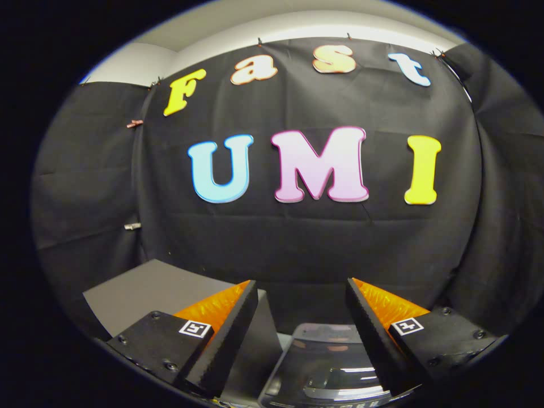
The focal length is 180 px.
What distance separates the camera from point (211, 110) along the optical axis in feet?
2.380

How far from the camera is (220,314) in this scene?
0.297 ft

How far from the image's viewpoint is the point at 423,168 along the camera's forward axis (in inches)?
20.47

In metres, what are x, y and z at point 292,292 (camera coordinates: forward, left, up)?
(0.763, -0.082, -0.475)

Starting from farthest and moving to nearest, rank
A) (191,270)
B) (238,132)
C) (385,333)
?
(191,270) > (238,132) > (385,333)

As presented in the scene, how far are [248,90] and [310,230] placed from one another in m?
0.757

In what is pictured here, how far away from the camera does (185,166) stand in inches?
31.72

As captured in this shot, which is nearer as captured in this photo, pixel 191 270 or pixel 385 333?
pixel 385 333

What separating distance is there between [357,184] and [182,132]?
2.832 feet

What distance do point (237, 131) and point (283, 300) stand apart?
0.924 metres

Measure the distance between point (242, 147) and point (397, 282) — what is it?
38.08 inches

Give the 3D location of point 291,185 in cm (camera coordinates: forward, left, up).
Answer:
(69.7, -7.4, 8.1)

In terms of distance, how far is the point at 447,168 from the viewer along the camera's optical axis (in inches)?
18.84

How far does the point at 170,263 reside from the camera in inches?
39.00

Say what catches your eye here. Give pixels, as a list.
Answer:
- pale ceiling strip [297,22]
- flat grey tabletop [151,289]

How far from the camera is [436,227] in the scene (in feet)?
1.736

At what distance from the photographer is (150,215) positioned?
89.8 centimetres

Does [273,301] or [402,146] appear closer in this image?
[402,146]
